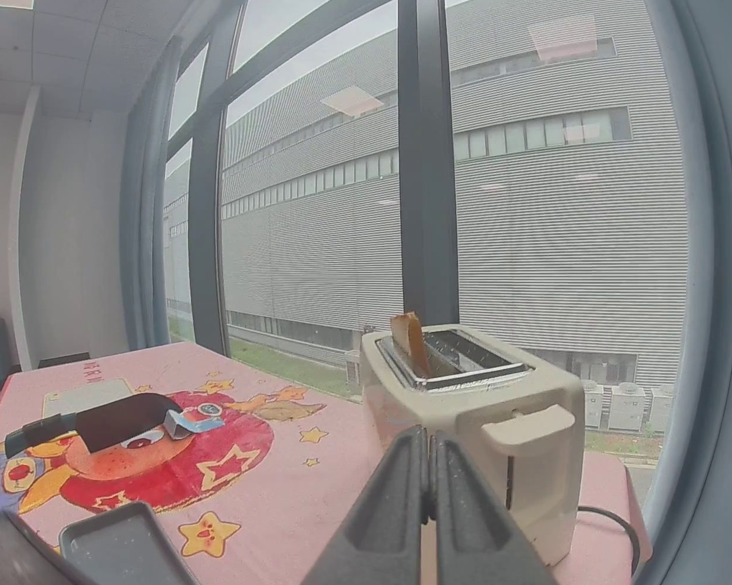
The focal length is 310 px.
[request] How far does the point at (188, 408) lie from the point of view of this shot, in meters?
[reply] 0.510 m.
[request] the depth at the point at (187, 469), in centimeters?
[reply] About 33.5 cm.
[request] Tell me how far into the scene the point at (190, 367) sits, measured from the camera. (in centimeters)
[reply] That's 73.5 cm.
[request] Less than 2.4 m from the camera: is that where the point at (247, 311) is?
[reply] yes
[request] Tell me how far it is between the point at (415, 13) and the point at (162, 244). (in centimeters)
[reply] I'd say 218.9 cm.
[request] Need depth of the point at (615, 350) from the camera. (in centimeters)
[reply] 50.9 cm or so.
